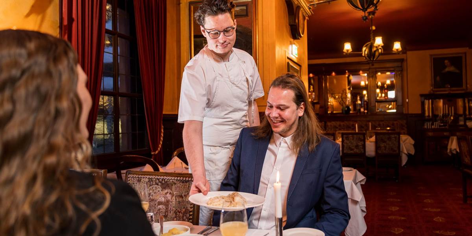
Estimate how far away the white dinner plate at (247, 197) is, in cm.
164.4
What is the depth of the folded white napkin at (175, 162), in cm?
423.8
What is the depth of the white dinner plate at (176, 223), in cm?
180.3
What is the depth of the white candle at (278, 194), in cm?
119.9
